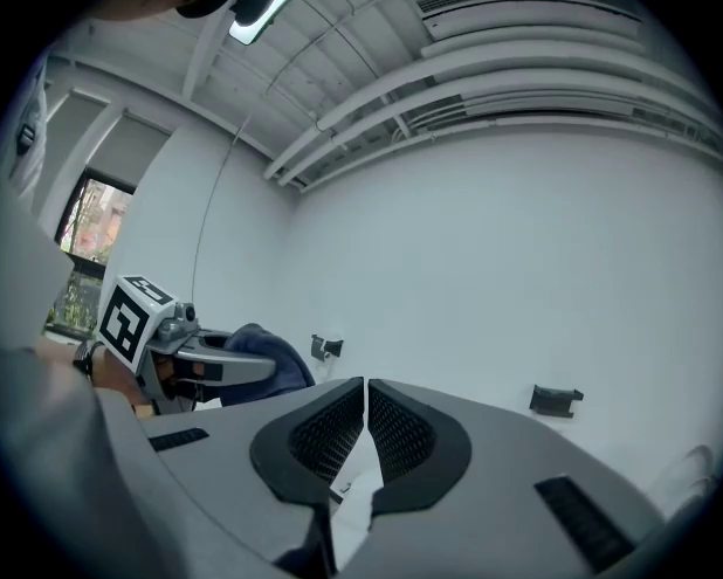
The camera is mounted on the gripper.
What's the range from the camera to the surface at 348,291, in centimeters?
approximately 108.8cm
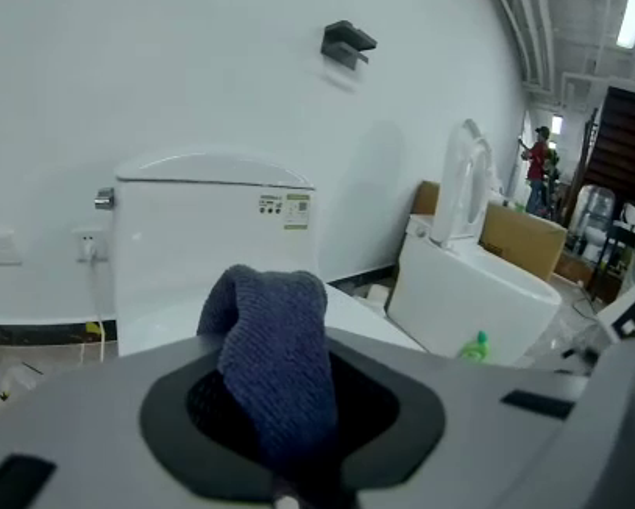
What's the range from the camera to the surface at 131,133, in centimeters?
approximately 41.1cm
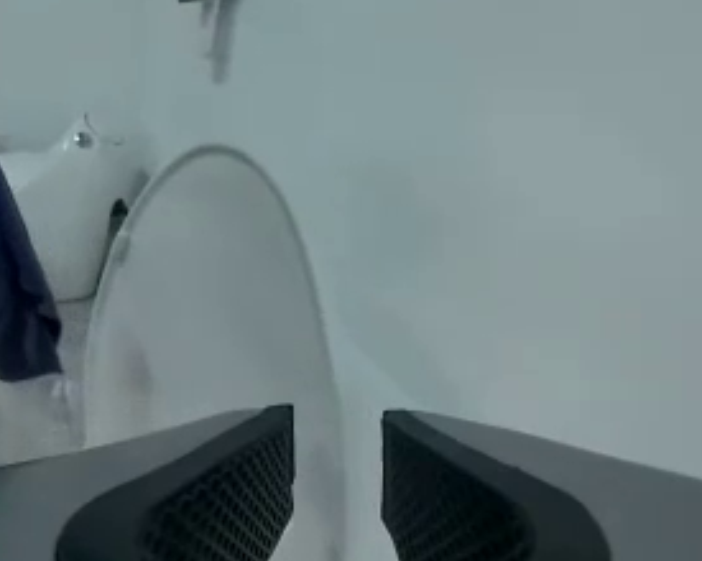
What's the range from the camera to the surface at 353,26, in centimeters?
approximately 44.0cm
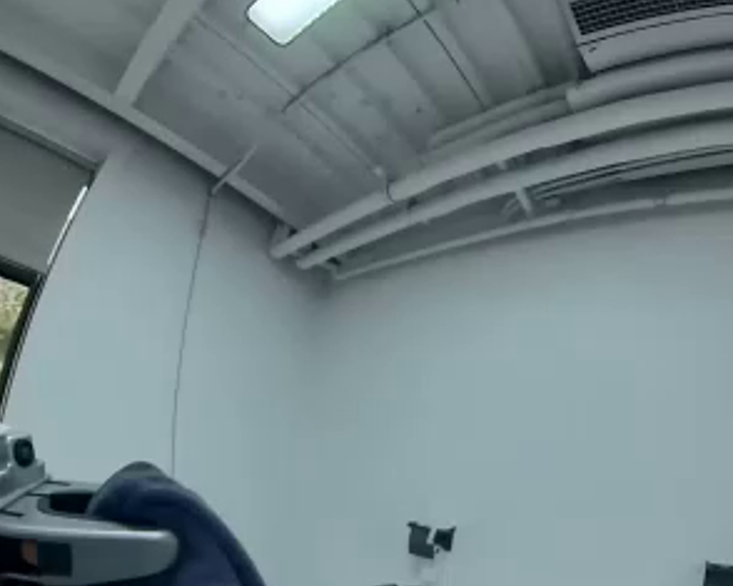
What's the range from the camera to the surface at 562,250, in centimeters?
approximately 162.4cm
